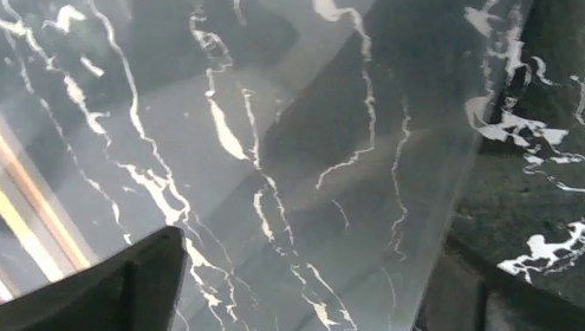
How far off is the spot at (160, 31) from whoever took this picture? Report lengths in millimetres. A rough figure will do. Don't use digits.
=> one hundred ninety-four millimetres
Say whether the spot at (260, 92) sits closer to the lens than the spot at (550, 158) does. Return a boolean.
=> false
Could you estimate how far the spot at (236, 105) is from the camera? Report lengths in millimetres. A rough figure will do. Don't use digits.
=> one hundred ninety-eight millimetres
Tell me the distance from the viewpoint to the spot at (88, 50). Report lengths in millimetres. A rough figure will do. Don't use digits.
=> two hundred fourteen millimetres
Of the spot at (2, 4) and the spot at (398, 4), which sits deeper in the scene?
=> the spot at (2, 4)
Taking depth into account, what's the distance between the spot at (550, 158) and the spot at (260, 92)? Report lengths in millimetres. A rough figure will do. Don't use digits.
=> one hundred two millimetres
